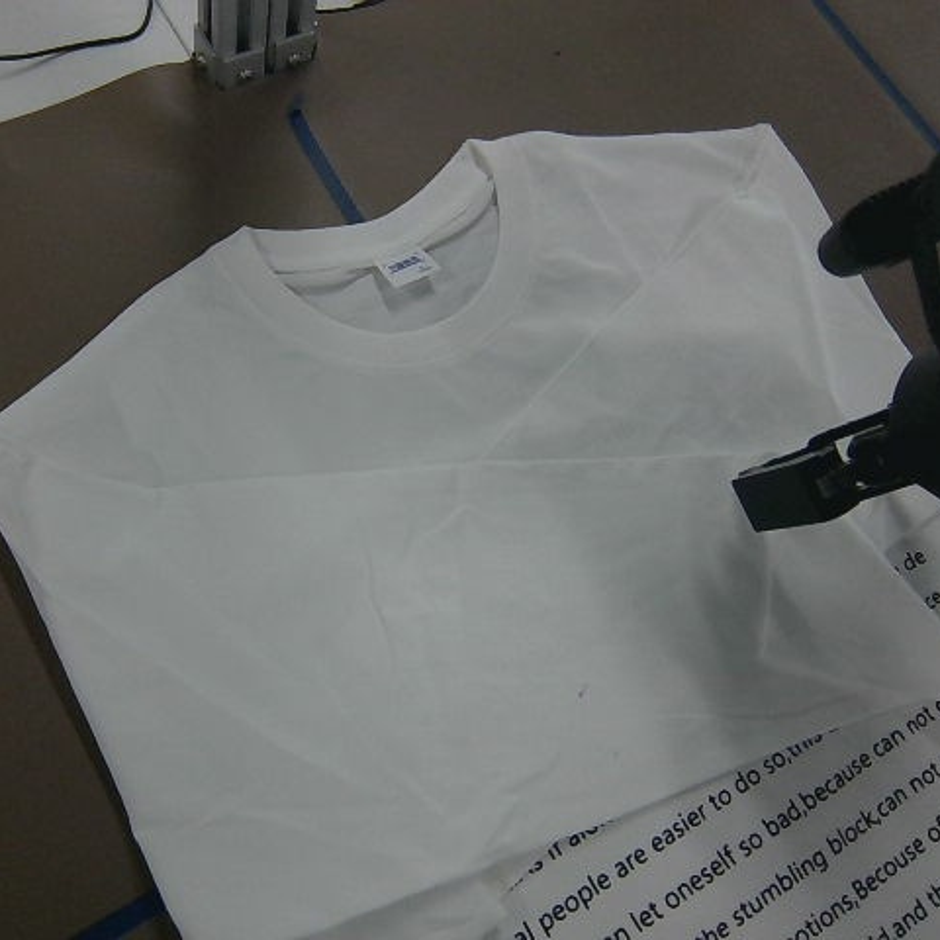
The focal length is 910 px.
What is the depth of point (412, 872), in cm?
40.1
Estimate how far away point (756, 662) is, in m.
0.462
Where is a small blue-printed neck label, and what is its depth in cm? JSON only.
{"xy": [414, 265], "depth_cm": 51.3}
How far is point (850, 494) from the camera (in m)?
0.362
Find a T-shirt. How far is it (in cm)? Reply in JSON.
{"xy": [408, 592], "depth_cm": 44.8}
